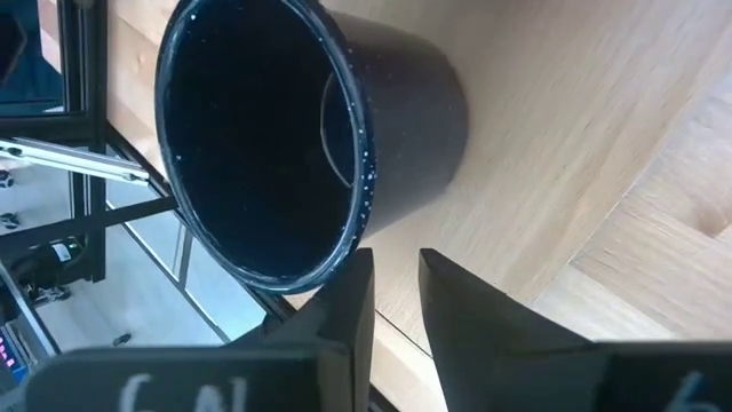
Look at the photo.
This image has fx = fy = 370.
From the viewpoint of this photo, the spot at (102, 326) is 281.3 cm away.
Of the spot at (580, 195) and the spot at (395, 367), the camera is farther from the spot at (395, 367).
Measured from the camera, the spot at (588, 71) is 14.0 cm away.
